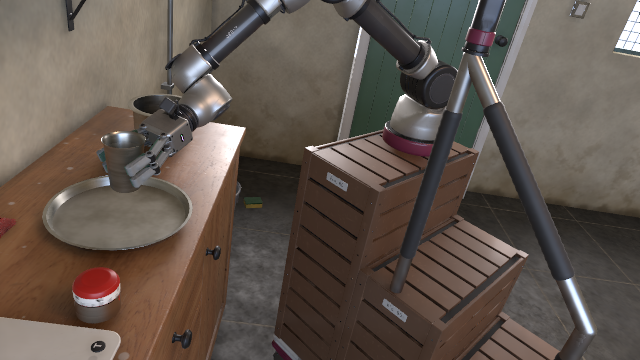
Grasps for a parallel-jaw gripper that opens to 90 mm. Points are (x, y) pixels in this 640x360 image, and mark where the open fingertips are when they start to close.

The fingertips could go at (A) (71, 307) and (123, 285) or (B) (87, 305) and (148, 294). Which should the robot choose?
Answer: A

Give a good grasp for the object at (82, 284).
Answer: [[64, 301], [127, 289]]

